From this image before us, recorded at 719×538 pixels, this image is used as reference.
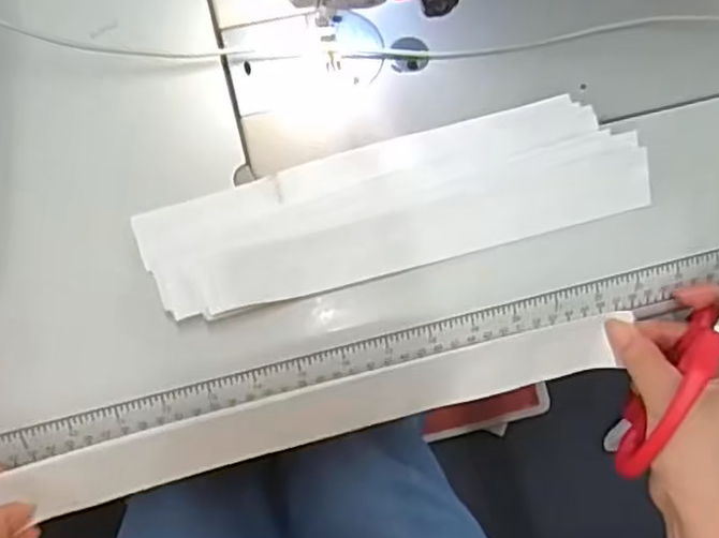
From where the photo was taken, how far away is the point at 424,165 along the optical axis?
0.430m

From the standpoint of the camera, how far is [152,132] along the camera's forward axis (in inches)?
17.26

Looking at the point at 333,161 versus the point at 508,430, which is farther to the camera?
the point at 508,430

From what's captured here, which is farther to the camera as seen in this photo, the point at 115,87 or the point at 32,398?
the point at 115,87

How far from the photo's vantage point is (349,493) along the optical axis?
51.8cm

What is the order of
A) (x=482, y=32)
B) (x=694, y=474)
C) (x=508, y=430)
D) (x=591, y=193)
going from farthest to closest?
(x=508, y=430)
(x=482, y=32)
(x=591, y=193)
(x=694, y=474)

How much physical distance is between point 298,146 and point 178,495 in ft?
0.921

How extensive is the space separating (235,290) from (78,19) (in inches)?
8.42

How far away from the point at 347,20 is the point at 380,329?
0.660 feet

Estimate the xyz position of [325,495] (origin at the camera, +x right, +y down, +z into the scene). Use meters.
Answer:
(-0.024, 0.162, 0.523)

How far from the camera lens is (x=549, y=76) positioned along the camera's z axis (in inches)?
18.26

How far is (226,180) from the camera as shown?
1.421 ft

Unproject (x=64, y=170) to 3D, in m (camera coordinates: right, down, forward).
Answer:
(-0.172, -0.057, 0.426)

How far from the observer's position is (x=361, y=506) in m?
0.514

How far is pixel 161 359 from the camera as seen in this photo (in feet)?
1.305

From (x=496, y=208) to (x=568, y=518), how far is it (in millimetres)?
737

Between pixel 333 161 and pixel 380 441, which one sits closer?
pixel 333 161

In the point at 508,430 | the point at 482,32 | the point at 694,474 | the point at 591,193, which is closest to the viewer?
the point at 694,474

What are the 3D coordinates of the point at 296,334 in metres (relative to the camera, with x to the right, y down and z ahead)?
(-0.035, 0.037, 0.412)

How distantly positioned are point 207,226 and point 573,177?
0.213 meters

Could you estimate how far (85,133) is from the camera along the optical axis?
0.433 meters

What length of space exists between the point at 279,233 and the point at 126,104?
0.126 m

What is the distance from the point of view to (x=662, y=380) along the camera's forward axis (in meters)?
0.402
